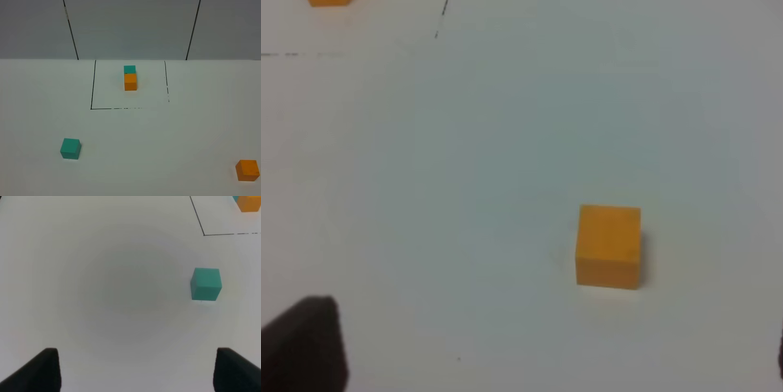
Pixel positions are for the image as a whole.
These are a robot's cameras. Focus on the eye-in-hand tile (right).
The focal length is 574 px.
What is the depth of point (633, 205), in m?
0.421
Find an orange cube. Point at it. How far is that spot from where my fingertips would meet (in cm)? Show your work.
Where the fingertips would meet: at (557, 319), depth: about 12.0 cm
Orange cube: at (608, 246), depth: about 36.4 cm
Ahead = object depth - fingertip depth = 36.4 - 12.0 = 24.4 cm
Right of the fingertips: about 4.2 cm
Down from the fingertips: about 1.6 cm
Total distance = sqrt(ahead^2 + right^2 + down^2) = sqrt(24.4^2 + 4.2^2 + 1.6^2) = 24.8 cm
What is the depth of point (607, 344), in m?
0.358
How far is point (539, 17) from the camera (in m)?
0.564
